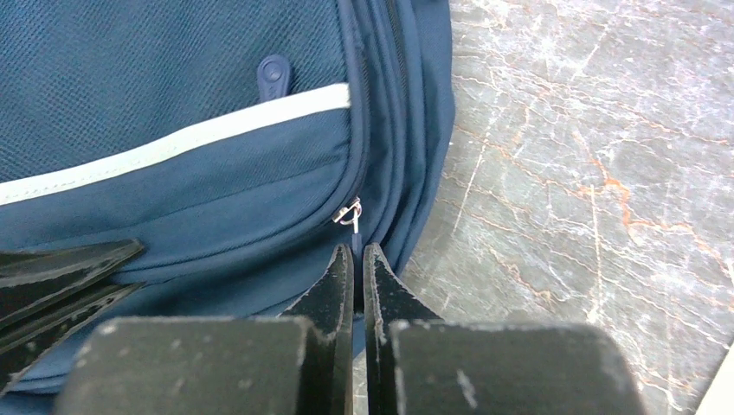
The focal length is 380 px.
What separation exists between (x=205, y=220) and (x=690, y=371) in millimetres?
270

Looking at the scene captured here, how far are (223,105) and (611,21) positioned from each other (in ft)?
0.860

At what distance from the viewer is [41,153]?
0.463 ft

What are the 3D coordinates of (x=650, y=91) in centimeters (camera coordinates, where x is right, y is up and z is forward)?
(18.7, 7.7, 24.2)

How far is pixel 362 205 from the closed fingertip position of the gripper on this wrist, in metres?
0.020

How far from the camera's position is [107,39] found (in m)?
0.141

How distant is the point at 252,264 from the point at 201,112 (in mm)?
64

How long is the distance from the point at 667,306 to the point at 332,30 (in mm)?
240

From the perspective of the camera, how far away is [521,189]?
0.760 ft

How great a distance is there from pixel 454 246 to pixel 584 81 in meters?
0.141

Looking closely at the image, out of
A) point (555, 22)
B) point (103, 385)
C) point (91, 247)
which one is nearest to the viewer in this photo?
point (103, 385)

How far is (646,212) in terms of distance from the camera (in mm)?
228

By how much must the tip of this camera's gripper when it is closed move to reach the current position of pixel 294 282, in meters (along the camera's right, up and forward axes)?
(-0.029, -0.015, 0.013)

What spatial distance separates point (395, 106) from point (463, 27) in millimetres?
136

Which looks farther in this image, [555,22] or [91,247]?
[555,22]

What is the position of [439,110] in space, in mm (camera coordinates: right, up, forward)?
(37, 49, 187)

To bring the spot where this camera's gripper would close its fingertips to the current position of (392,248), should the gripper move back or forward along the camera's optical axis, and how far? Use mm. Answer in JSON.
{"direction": "forward", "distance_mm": 20}

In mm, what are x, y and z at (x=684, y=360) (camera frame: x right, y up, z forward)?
(183, -87, 212)

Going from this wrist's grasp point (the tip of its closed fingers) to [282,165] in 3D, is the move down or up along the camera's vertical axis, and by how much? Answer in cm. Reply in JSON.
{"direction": "up", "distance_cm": 3.3}

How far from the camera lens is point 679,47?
0.813 ft

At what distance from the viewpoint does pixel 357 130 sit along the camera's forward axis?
0.142m

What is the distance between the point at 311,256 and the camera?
0.524 ft

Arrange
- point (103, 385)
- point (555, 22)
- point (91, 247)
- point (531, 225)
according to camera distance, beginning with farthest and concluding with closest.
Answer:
point (555, 22)
point (531, 225)
point (91, 247)
point (103, 385)

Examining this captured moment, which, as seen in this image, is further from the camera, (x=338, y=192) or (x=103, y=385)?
(x=338, y=192)

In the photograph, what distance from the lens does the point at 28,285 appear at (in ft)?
0.338

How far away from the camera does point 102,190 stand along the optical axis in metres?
0.142

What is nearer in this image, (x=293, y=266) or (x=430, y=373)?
(x=430, y=373)
